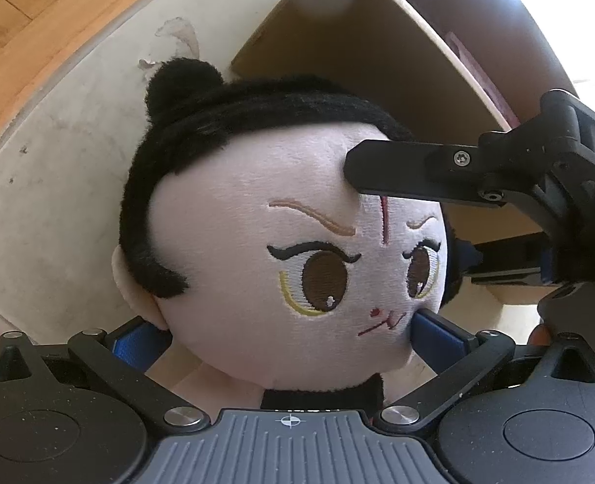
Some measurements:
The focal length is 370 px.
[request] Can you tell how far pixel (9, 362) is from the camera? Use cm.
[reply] Around 7.3 cm
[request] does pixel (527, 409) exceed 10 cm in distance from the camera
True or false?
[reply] False
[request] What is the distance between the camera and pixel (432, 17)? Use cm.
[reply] Around 35.1 cm
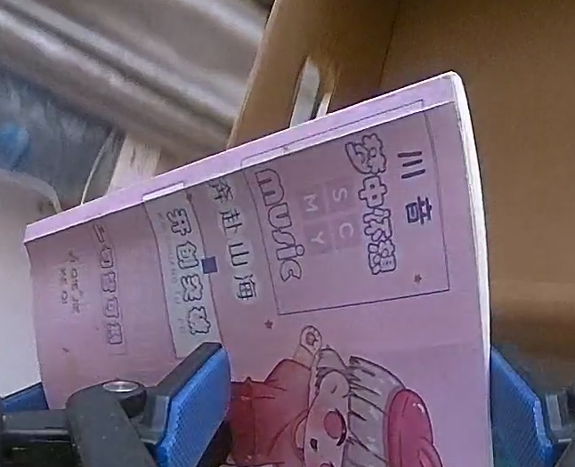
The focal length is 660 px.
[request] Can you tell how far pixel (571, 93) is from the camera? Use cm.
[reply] Around 35.4 cm
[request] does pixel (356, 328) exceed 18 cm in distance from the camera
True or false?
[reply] False
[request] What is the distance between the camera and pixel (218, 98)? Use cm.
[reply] Around 124.6 cm
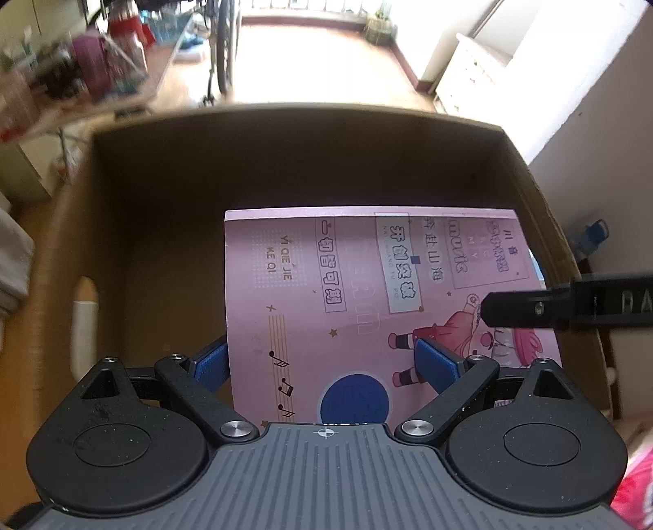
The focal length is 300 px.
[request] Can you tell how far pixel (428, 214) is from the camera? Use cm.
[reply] Around 15.4 cm
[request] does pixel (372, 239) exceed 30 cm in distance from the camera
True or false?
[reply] False
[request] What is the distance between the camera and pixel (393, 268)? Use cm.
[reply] Around 14.5 cm
